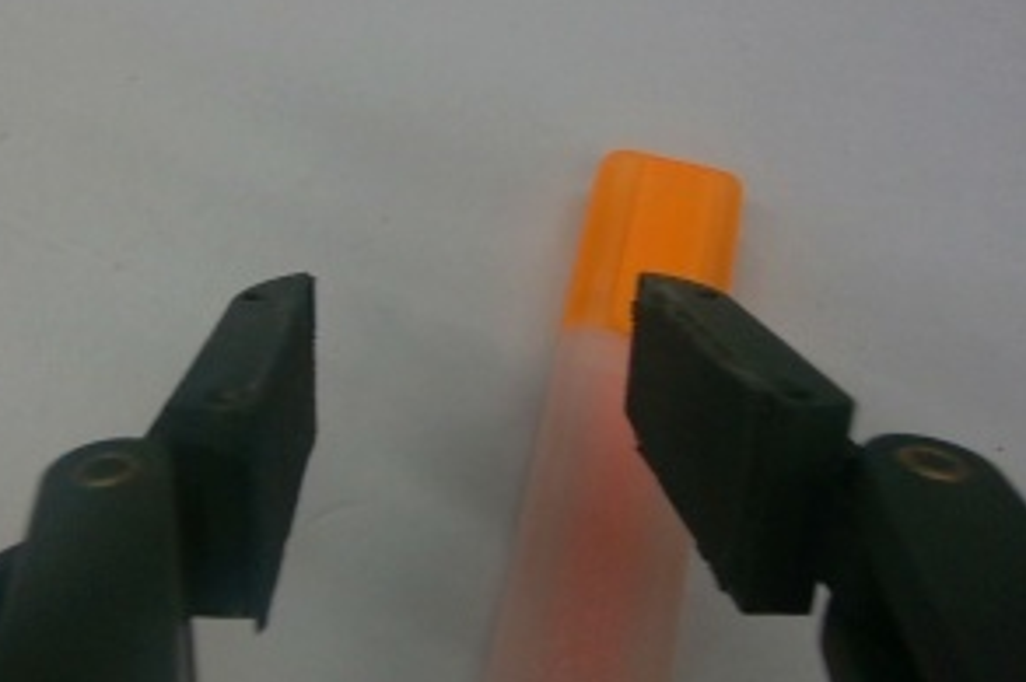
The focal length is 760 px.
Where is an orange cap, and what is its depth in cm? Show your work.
Position in the image: (667, 229)
Edge pixels: (583, 235), (729, 268)
Apparent size = √((729 − 583)² + (268 − 235)²) = 150 px
Actual size ≈ 2.7 cm
Depth = focal length × actual size ÷ apparent size = 760 × 2.7 ÷ 150 = 13.7 cm
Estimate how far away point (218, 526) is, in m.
0.07
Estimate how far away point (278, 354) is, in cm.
8.0
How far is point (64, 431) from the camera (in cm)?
14.0
